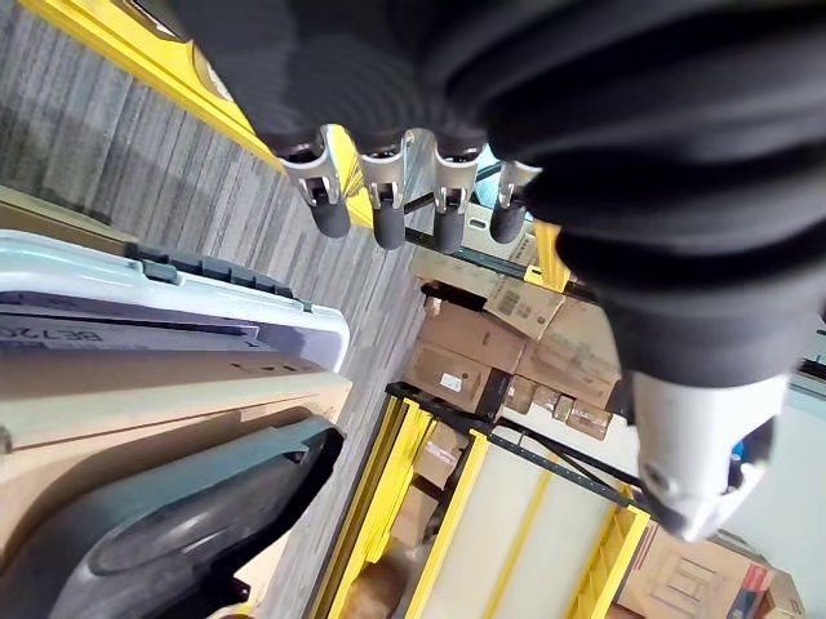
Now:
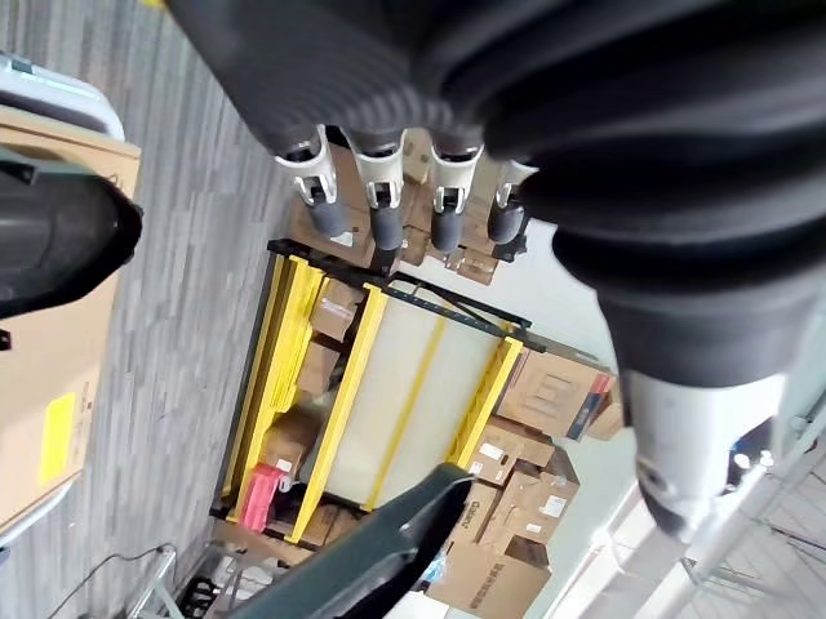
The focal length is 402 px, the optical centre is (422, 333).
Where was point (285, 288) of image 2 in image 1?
[394, 429]
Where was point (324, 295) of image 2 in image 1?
[430, 439]
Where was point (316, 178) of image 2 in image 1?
on the gripper
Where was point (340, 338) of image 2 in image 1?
[440, 485]
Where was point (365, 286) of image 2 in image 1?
[471, 433]
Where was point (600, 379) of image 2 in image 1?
[754, 572]
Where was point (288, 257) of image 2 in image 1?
[402, 399]
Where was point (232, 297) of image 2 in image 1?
[348, 434]
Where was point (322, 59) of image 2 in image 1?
on the gripper
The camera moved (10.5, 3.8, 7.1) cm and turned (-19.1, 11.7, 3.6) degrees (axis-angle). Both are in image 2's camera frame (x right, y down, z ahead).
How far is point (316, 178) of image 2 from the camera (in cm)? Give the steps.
Same point in image 1: it moves with the camera, so can't triangulate
Depth by eye ≈ 13.9 cm
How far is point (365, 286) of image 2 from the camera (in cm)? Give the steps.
Same point in image 1: (471, 433)
Lens distortion: small
Corrected for the turn = (471, 433) rotated by (19.1, -11.7, -3.6) degrees = (390, 296)
Parallax in x = 390 − 365 = 25 px
Pixels from centre = 390 − 422 = -32 px
Depth = (focal length × move right − pixels from centre × move ahead) / parallax = (402 × 10.5 − (-32) × 7.1) / 25 = (4221 − (-227.2)) / 25 = 4448.2 / 25 = 177.9 cm
